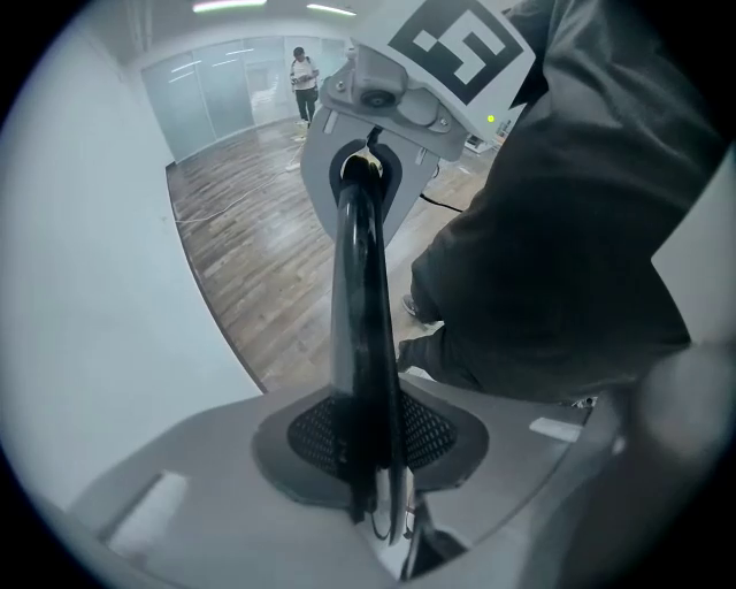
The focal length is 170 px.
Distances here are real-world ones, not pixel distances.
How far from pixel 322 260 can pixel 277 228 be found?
0.518m

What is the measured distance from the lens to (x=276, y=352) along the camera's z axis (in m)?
0.870

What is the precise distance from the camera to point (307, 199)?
4.940 feet

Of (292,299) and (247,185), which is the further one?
(247,185)

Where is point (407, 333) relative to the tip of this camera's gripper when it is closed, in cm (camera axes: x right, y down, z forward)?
(25.6, 20.5, 92.3)

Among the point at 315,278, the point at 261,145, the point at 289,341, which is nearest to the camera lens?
the point at 289,341

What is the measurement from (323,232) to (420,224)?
2.893 feet

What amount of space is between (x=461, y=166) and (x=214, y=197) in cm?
377.8

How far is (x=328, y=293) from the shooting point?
3.538 feet

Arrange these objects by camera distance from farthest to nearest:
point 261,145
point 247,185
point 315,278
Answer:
point 261,145 → point 247,185 → point 315,278

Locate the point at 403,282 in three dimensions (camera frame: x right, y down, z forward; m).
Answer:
(0.266, -0.059, 1.185)

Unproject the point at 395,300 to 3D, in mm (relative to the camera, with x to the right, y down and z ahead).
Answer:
(196, 64, 1113)

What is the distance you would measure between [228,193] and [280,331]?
1.726m

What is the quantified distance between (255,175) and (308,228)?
4.172ft

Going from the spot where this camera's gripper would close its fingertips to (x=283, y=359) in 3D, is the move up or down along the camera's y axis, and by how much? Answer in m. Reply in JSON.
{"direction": "down", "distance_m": 0.319}

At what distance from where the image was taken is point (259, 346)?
2.843 feet

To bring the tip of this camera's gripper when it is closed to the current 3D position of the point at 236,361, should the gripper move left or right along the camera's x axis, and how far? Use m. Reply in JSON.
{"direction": "left", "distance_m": 0.652}

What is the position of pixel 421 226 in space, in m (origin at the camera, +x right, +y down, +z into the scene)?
(0.528, -0.604, 1.519)

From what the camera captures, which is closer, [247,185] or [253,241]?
[253,241]

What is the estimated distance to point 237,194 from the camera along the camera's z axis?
146.2cm

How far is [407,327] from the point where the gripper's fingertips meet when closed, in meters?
0.987

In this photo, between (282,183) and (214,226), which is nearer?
(214,226)

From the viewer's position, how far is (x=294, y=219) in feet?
4.455

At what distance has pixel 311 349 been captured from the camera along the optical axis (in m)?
0.910

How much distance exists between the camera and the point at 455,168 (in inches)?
94.26

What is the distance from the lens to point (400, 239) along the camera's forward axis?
139.0 cm

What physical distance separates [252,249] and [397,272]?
3.597 ft
